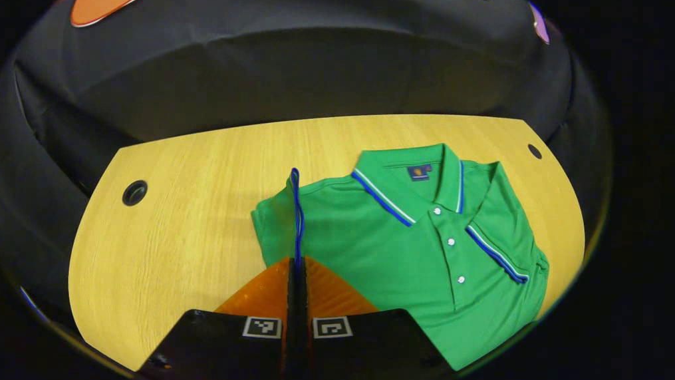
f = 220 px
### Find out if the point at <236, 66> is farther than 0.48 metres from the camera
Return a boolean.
false

